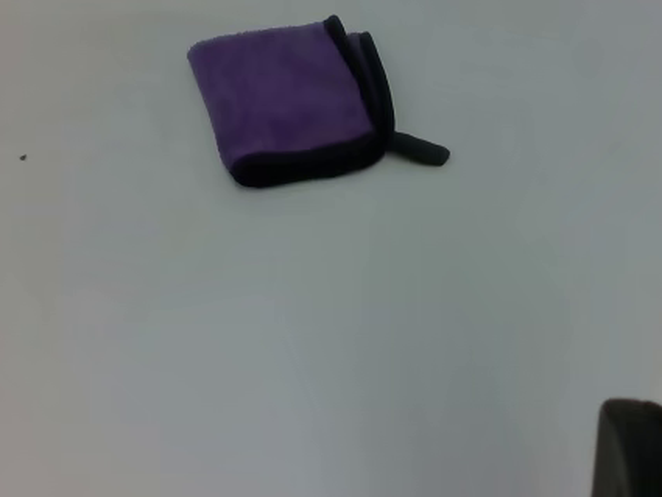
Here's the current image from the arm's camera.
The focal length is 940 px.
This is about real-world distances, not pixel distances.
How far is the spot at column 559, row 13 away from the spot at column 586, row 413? 285 millimeters.
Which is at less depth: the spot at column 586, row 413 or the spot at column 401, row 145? The spot at column 586, row 413.
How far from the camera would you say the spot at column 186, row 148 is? 584 millimeters.
